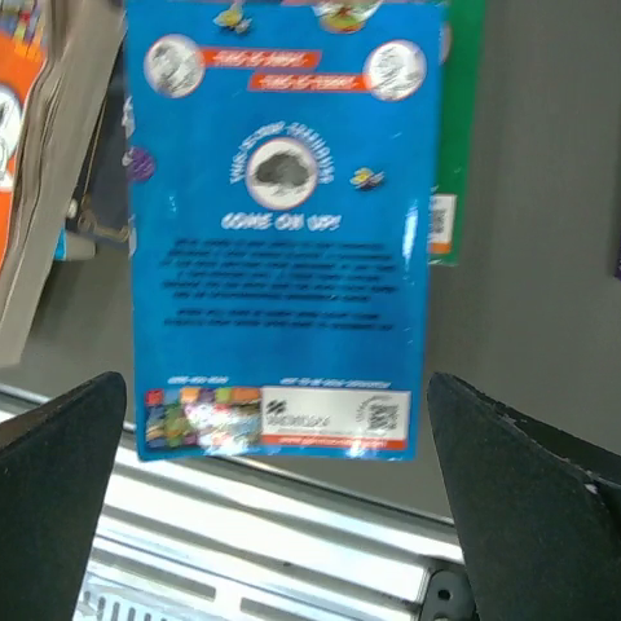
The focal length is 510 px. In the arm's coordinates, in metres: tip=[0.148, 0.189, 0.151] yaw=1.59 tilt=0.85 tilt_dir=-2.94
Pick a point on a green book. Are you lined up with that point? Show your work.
Green book: at (448, 190)
Where the gripper would land if lowered straight down: (313, 352)
Gap right in the picture ≈ 0.061 m
Gap up in the picture ≈ 0.079 m
Picture right, in the arm's axes = (cos(yaw), sin(yaw)) = (cos(1.59), sin(1.59)) = (-0.019, 1.000)
Picture up, in the arm's axes = (-sin(yaw), cos(yaw)) = (-1.000, -0.019)
Move = gap right · picture right + gap up · picture up = 0.061 · (-0.019, 1.000) + 0.079 · (-1.000, -0.019) = (-0.080, 0.059) m
Target = tip + move = (0.148, 0.189) + (-0.080, 0.059) = (0.068, 0.248) m
Distance to move = √((-0.080)² + 0.059²) = 0.099 m
Lined up (within 0.02 m)? 0.099 ≥ 0.02, so no
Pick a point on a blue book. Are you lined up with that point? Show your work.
Blue book: at (286, 119)
Where the gripper would land if lowered straight down: (313, 352)
Gap right in the picture ≈ -0.011 m
Gap up in the picture ≈ 0.100 m
Picture right, in the arm's axes = (cos(yaw), sin(yaw)) = (cos(1.59), sin(1.59)) = (-0.019, 1.000)
Picture up, in the arm's axes = (-sin(yaw), cos(yaw)) = (-1.000, -0.019)
Move = gap right · picture right + gap up · picture up = -0.011 · (-0.019, 1.000) + 0.100 · (-1.000, -0.019) = (-0.100, -0.013) m
Target = tip + move = (0.148, 0.189) + (-0.100, -0.013) = (0.048, 0.176) m
Distance to move = √((-0.100)² + (-0.013)²) = 0.101 m
Lined up (within 0.02 m)? 0.101 ≥ 0.02, so no
